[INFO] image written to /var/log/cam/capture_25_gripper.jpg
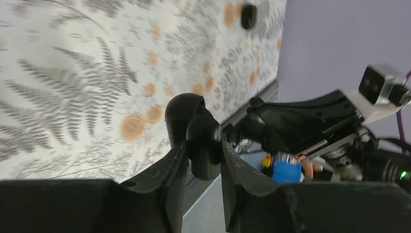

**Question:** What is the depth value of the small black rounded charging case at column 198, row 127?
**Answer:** 0.124 m

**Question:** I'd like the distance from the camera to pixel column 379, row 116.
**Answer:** 0.262 m

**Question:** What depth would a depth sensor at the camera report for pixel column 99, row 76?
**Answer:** 0.230 m

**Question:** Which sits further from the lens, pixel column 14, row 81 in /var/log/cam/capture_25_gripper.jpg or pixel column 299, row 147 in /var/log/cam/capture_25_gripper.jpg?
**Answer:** pixel column 299, row 147 in /var/log/cam/capture_25_gripper.jpg

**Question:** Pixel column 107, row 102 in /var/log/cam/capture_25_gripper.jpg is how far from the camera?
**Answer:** 0.246 m

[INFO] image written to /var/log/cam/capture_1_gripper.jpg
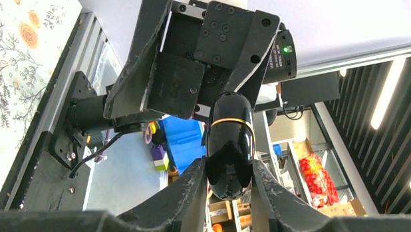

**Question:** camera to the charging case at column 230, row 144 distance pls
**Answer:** 0.123 m

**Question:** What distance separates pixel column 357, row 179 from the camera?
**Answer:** 4.134 m

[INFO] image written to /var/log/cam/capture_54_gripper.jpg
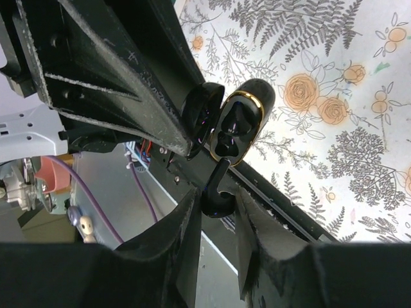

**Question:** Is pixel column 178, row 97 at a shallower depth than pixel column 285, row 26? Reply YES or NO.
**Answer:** YES

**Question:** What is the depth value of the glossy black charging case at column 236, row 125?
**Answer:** 0.141 m

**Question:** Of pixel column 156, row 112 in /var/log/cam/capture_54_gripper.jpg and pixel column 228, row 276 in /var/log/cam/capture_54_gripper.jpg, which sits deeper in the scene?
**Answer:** pixel column 156, row 112 in /var/log/cam/capture_54_gripper.jpg

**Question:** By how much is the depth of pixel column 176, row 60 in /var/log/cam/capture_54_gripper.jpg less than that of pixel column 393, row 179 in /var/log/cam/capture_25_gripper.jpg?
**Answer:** 0.110 m

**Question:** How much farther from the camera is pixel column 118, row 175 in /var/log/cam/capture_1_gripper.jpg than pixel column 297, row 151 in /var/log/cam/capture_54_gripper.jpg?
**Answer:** 0.338 m

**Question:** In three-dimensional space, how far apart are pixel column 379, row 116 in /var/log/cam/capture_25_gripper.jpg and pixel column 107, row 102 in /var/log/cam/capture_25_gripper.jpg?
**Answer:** 0.339 m

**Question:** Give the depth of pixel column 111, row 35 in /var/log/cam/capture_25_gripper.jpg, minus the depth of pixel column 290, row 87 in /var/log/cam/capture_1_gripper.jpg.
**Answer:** -0.790 m

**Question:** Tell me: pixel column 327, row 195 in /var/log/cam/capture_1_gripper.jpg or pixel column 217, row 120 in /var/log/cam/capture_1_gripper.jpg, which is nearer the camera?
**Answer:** pixel column 217, row 120 in /var/log/cam/capture_1_gripper.jpg

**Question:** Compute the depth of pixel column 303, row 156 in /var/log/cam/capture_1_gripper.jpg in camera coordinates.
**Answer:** 4.361 m

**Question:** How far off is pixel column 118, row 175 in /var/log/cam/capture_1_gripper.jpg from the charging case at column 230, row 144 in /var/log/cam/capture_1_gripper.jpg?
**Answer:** 0.578 m

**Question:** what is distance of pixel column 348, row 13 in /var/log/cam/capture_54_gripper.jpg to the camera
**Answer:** 0.250 m

